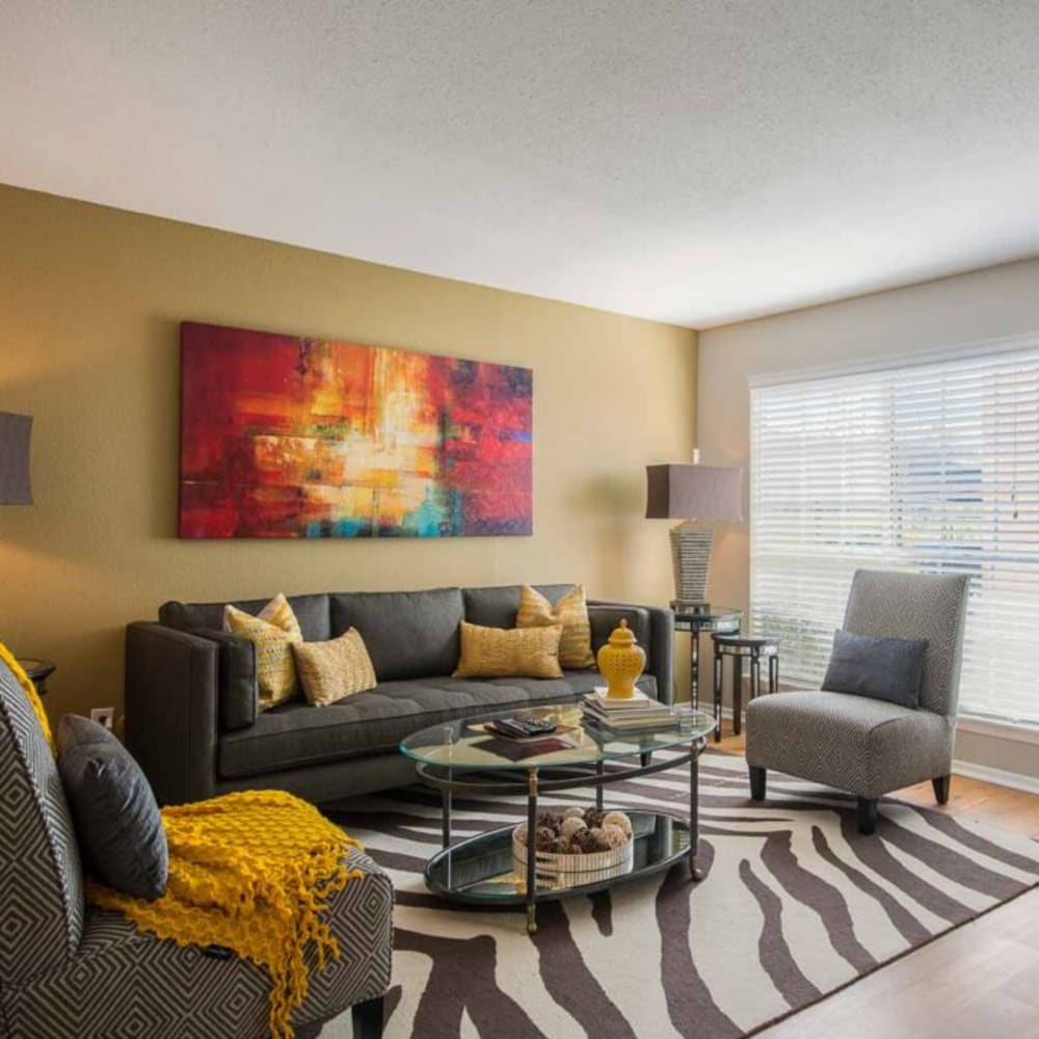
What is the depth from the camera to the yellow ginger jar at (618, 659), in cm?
320.6
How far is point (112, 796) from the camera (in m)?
1.777
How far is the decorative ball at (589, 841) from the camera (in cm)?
288.1
